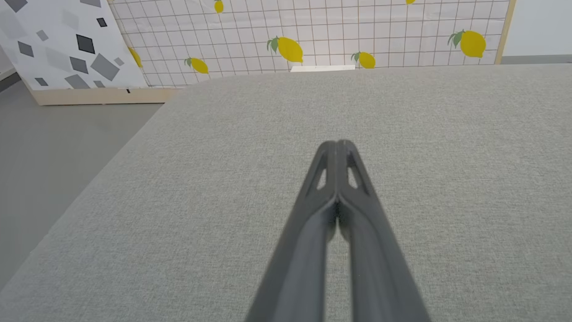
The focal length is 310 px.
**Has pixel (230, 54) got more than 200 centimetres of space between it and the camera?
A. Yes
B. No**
B

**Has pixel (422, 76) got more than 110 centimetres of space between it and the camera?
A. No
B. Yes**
A

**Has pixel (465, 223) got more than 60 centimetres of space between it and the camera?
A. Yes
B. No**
B

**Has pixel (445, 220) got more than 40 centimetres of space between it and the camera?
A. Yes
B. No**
B

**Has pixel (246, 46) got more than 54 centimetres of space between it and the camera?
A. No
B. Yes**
B

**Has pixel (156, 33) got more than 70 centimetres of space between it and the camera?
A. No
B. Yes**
B

